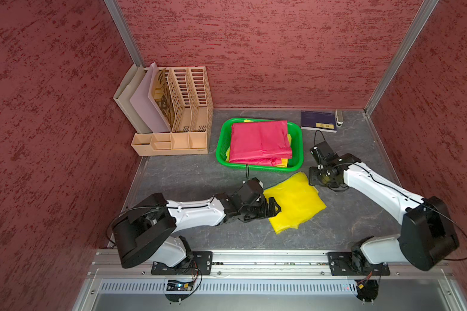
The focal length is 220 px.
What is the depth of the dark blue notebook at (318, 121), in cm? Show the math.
Actual span ≈ 18.5 cm
Edge pixels: (301, 120), (336, 122)
Span in pixels = √((336 - 301)² + (122 - 120)²) = 35 px
Depth = focal length · actual span / span in pixels = 220 · 18.5 / 35 = 116.3 cm
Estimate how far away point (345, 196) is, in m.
0.915
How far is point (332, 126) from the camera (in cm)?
114.8
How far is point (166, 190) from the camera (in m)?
0.932
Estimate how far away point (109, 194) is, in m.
0.840
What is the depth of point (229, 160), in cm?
94.3
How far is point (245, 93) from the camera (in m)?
1.181
